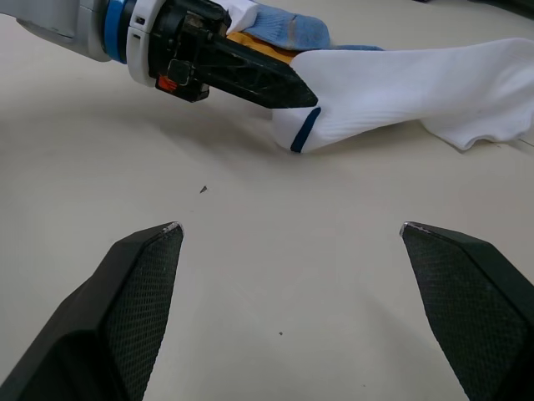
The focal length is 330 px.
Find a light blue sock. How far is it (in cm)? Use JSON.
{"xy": [289, 31], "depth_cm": 33.5}
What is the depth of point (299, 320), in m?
0.156
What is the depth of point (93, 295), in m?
0.062
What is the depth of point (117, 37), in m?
0.200
